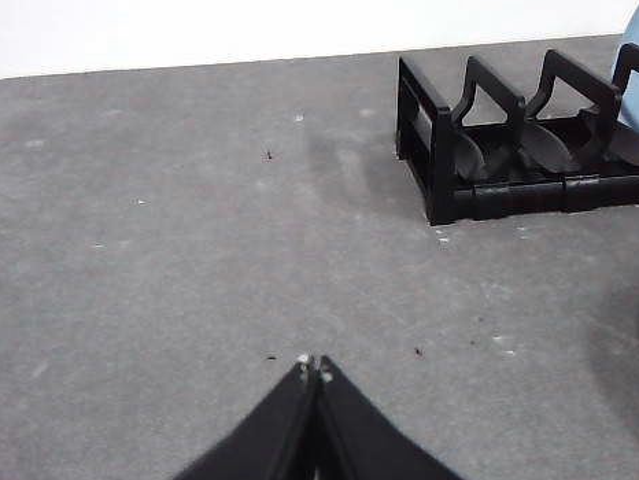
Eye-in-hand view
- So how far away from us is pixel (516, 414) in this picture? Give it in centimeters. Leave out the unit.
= 27.1
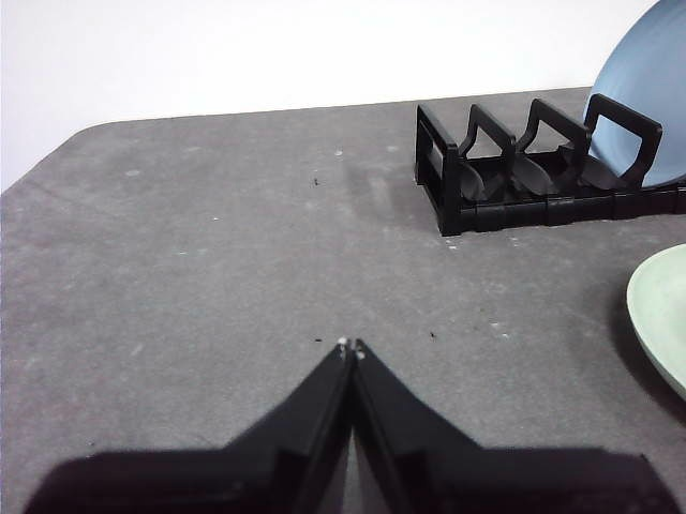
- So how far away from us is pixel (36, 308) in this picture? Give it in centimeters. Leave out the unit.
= 35.0
